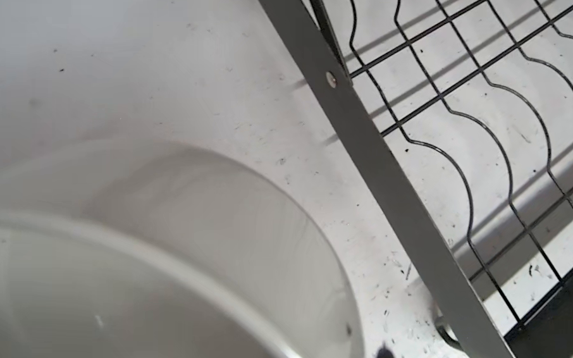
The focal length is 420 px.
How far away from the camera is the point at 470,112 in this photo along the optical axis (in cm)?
25.9

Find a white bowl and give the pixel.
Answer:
[45, 346]

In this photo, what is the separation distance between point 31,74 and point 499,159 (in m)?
0.28

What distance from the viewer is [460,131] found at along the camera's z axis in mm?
258

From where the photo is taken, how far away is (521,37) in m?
0.27

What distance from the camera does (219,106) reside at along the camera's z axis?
25.7cm

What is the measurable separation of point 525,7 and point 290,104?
0.599 ft

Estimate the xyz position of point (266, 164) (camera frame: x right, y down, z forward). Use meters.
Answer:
(-0.009, -0.009, 0.253)

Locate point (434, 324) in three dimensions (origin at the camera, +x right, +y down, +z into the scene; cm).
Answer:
(8.7, 7.7, 24.5)

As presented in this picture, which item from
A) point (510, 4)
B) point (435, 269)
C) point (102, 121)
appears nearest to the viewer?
point (435, 269)

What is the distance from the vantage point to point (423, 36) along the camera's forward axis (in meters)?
0.26

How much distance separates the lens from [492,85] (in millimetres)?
257

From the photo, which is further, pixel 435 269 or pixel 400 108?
pixel 400 108

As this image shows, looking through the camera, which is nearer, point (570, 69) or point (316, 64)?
point (316, 64)

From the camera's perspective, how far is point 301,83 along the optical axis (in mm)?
262

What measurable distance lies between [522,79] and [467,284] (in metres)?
0.16

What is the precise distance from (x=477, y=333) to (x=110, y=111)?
0.22 meters

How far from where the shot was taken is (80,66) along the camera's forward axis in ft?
0.84
